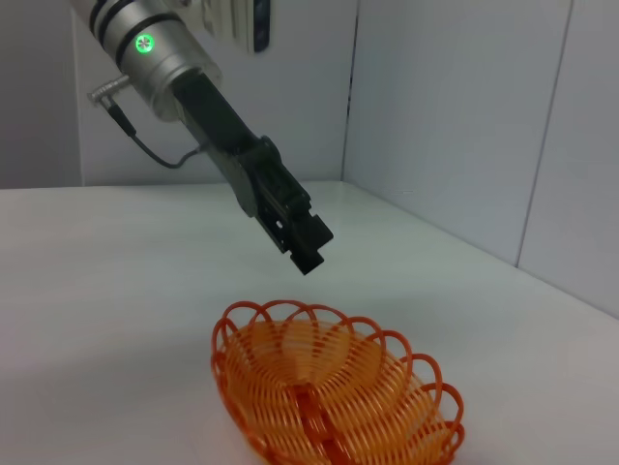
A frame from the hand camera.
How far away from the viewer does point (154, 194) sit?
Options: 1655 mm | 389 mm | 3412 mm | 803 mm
803 mm
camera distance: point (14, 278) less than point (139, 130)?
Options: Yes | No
Yes
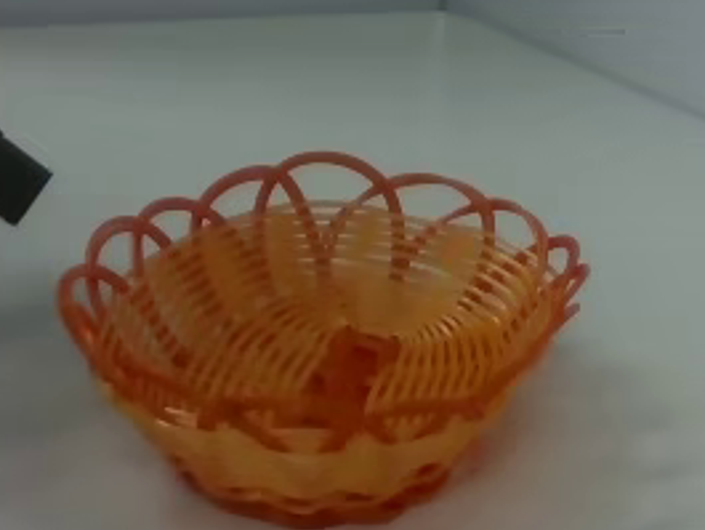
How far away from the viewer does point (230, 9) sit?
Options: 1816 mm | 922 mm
922 mm
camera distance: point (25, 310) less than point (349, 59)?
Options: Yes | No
Yes
